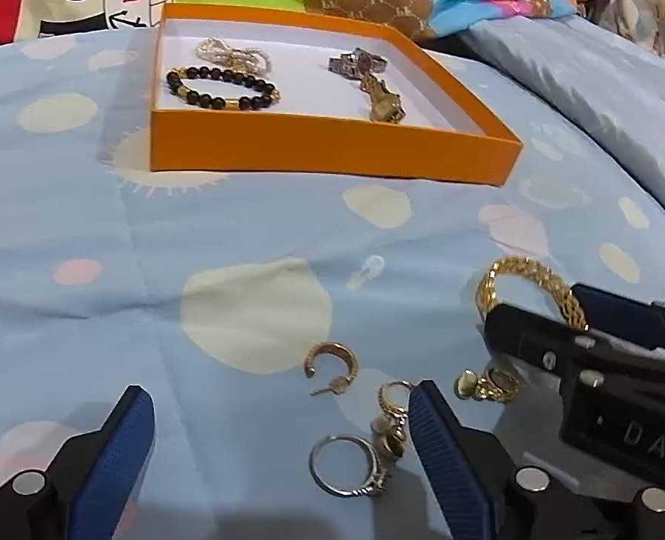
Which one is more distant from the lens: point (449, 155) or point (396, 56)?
point (396, 56)
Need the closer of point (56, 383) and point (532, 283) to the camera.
point (56, 383)
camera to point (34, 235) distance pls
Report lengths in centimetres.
15.8
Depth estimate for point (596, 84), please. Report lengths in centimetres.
43.9
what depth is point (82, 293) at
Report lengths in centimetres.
14.8
